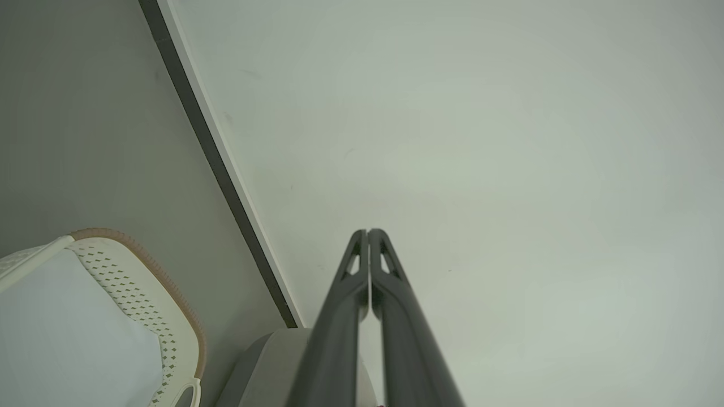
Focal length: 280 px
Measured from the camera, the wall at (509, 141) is 0.62 meters away.
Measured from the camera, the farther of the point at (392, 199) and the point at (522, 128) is the point at (392, 199).
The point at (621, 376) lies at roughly 1.00 meters from the camera.
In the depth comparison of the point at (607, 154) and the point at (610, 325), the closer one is the point at (607, 154).
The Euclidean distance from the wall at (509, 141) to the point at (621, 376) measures 1.10 meters.
